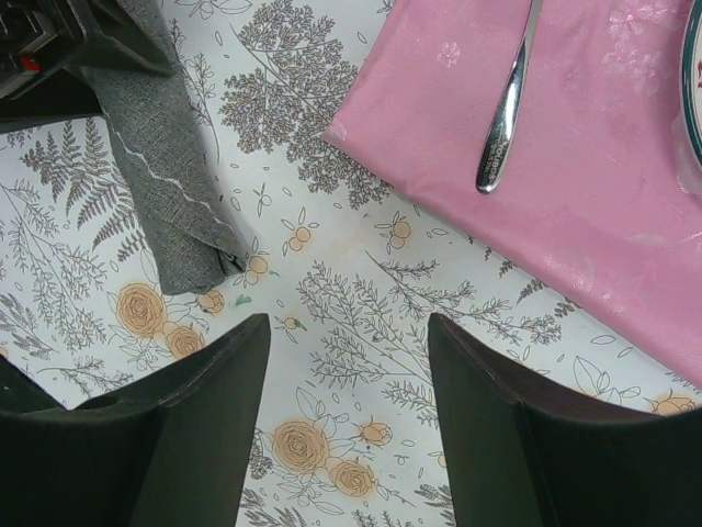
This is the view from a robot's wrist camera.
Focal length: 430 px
Is the knife at a distance of less than 10 cm from the tips of the gripper fingers?
=> no
How far across, left or right, is the gathered napkin at [157, 147] from the jaws?
=> left: 11.5 cm
In the approach direction, what's the distance between the fingertips and the gathered napkin at [157, 147]?
=> around 13.8 cm
